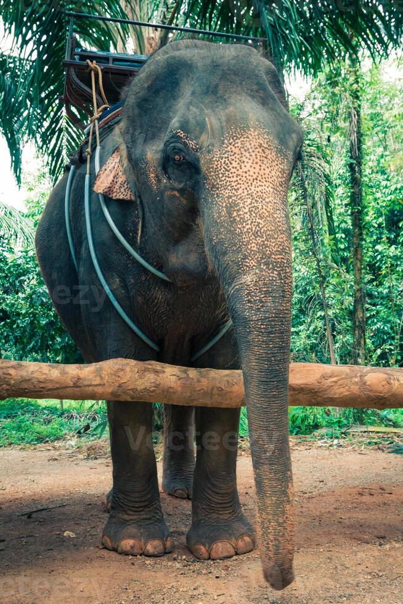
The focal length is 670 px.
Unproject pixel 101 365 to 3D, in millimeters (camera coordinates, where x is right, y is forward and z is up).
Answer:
(-408, 2709, -260)

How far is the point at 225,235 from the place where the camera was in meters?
2.32

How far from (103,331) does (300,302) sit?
715 cm

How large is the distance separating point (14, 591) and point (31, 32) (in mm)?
5849

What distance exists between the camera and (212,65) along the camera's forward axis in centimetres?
280

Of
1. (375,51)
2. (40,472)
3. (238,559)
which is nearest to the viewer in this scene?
(238,559)

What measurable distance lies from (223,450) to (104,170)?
1.51 metres

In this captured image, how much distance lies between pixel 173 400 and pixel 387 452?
4.12m

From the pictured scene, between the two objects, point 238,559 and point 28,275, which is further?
point 28,275

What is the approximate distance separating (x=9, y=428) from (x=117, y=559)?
5791 mm

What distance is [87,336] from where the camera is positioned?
3.69m

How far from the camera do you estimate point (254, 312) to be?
2158 mm

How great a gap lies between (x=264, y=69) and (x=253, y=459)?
1703 mm

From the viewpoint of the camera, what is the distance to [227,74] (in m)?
2.74

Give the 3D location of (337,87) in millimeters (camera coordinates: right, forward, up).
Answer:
(1643, 8008, 2578)

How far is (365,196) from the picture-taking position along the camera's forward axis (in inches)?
337

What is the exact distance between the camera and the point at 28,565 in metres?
3.06

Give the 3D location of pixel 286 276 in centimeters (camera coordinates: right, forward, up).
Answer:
(28, 219, 8)

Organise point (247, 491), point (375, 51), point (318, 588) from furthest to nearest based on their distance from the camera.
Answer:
point (375, 51)
point (247, 491)
point (318, 588)

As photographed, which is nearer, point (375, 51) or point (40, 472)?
point (40, 472)

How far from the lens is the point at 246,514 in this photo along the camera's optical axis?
4102 millimetres

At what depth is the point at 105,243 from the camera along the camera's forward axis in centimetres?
327

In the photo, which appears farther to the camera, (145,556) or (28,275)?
(28,275)
